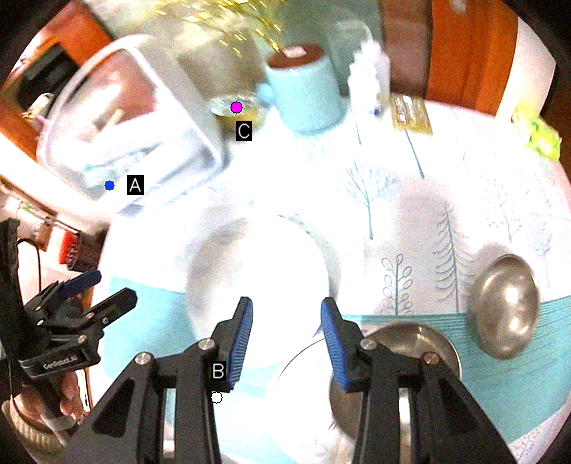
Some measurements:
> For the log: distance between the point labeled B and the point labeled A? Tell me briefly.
Close to 35.5 cm.
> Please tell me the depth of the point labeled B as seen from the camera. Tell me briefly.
22.4 cm.
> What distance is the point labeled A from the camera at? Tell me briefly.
25.6 cm or so.
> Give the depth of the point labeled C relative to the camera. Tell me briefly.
Approximately 34.2 cm.
